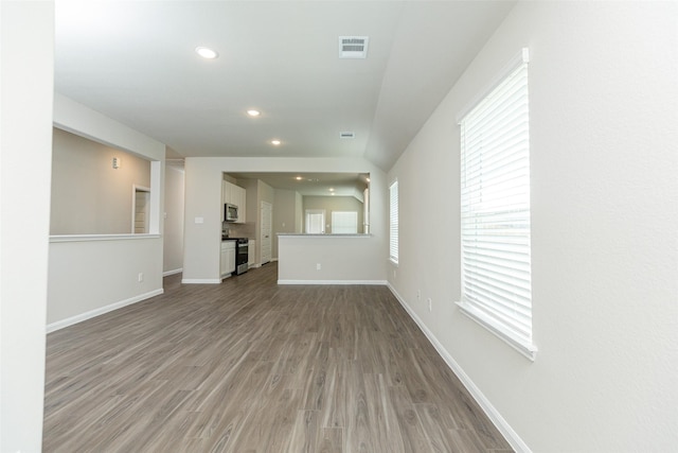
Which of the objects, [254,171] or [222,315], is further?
[254,171]

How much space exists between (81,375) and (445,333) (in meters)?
2.84

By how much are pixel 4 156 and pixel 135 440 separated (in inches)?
56.5

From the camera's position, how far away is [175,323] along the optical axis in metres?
3.47

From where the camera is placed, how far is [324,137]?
4.66 meters

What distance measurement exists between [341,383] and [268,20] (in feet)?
8.47

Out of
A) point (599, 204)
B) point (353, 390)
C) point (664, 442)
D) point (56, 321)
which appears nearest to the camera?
point (664, 442)

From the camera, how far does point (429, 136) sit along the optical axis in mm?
2980

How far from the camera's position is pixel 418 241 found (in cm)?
339

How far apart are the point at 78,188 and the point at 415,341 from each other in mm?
5488

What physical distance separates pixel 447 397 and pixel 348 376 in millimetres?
694

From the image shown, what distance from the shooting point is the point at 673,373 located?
0.77 meters

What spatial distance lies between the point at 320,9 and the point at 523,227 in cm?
183

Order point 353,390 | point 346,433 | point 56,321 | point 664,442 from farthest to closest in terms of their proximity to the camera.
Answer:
point 56,321, point 353,390, point 346,433, point 664,442

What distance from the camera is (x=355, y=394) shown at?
1960 millimetres

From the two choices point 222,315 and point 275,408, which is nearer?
point 275,408

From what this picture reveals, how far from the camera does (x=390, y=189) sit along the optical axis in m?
5.55

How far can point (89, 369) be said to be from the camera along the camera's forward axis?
2303 millimetres

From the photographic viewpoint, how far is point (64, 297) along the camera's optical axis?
3.39 metres

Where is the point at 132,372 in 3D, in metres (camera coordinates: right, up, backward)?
(-1.56, -1.10, -2.25)

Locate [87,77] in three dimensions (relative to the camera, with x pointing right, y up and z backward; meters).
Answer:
(-2.49, 1.47, -2.95)

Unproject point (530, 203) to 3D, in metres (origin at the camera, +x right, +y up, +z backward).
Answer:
(0.90, 0.11, -1.40)

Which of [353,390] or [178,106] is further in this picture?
[178,106]
